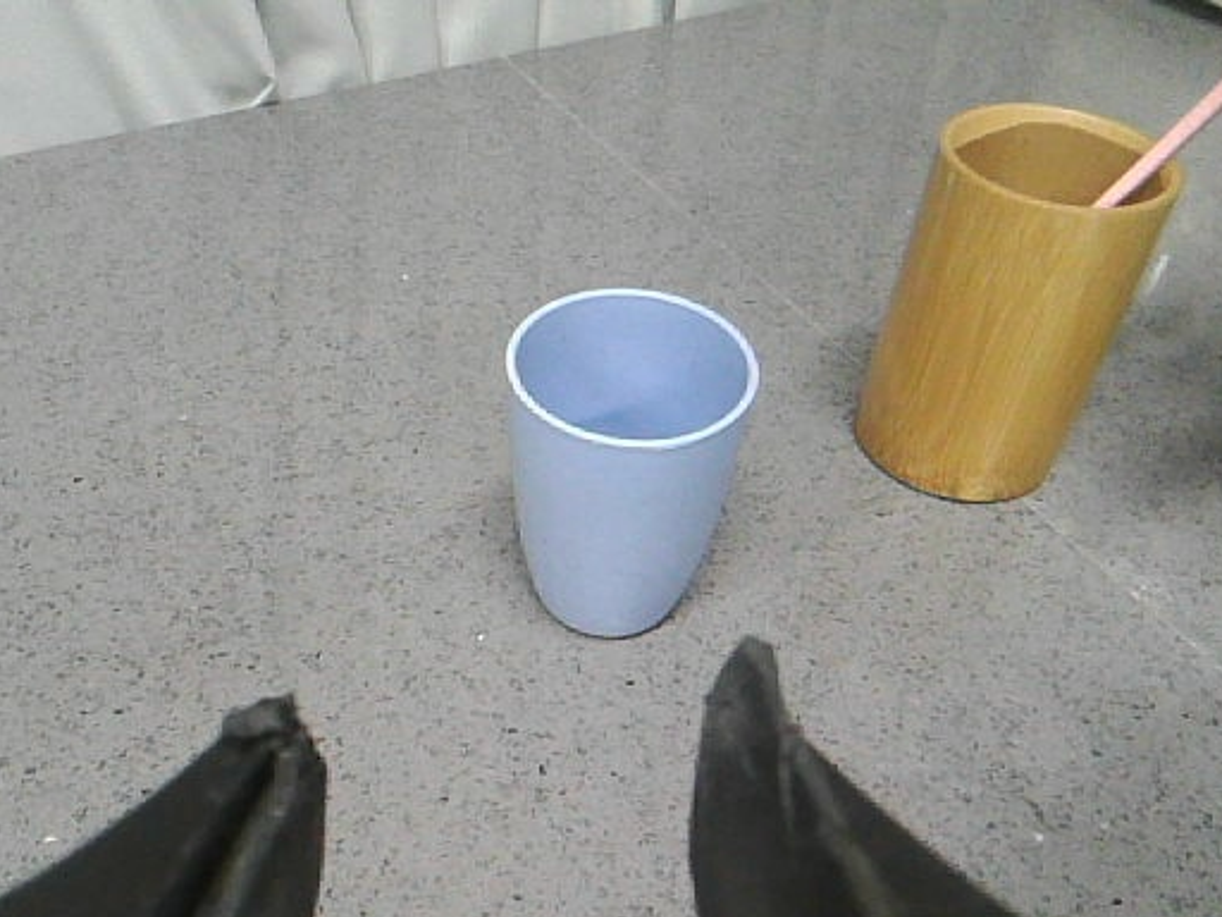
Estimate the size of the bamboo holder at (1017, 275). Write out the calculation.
Real span ≈ 14.9 cm
Opposite edges: (950, 495), (1078, 113)
Apparent span = √((1078 - 950)² + (495 - 113)²) = 403 px
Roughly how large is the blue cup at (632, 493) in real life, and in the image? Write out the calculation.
Real span ≈ 11.9 cm
Opposite edges: (632, 290), (632, 634)
Apparent span = 634 - 290 = 344 px
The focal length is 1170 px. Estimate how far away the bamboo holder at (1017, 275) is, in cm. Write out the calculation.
Distance = focal length · real span / apparent span = 1170 · 14.9 / 403 = 43.3 cm
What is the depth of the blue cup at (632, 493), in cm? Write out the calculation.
Distance = focal length · real span / apparent span = 1170 · 11.9 / 344 = 40.5 cm
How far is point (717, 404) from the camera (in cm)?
38.5
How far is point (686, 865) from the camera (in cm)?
36.0
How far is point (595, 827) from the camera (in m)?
0.369
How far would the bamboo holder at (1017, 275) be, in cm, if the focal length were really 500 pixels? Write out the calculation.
Distance = focal length · real span / apparent span = 500 · 14.9 / 403 = 18.5 cm
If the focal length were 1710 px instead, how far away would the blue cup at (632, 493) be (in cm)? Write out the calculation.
Distance = focal length · real span / apparent span = 1710 · 11.9 / 344 = 59.2 cm
